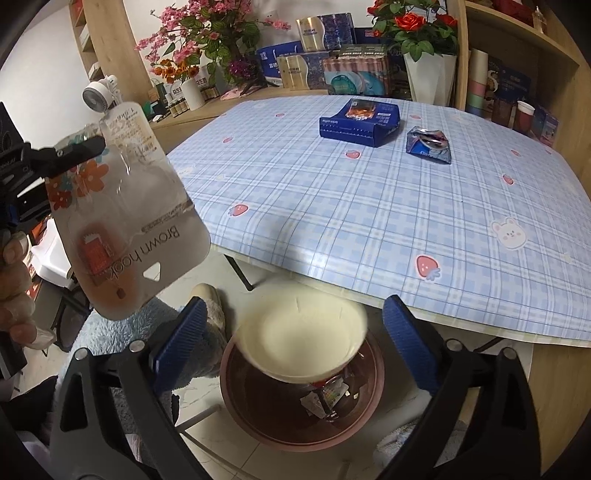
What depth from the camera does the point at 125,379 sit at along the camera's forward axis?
4.7 centimetres

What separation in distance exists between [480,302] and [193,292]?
79.0cm

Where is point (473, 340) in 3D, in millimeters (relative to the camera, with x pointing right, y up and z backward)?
(553, -325, -491)

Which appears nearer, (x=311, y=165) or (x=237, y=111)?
(x=311, y=165)

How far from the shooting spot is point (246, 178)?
370 mm

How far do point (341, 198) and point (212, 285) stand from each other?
708mm

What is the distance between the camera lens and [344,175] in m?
0.326

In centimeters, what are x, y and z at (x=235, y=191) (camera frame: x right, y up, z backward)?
(-9.7, 7.2, -35.4)

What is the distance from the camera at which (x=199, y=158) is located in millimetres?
481

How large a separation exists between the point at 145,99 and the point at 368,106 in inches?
77.82

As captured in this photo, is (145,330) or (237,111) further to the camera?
(237,111)

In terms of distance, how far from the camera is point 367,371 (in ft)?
1.143

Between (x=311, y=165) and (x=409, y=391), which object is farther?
(x=409, y=391)

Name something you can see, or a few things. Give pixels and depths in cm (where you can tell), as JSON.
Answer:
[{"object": "bin", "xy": [255, 417], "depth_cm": 30.5}, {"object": "cream lid", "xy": [301, 342]}]

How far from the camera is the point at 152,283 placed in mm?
139

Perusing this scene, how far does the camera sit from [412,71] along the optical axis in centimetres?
46.3

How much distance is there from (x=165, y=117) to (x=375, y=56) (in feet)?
4.551

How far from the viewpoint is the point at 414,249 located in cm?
22.4
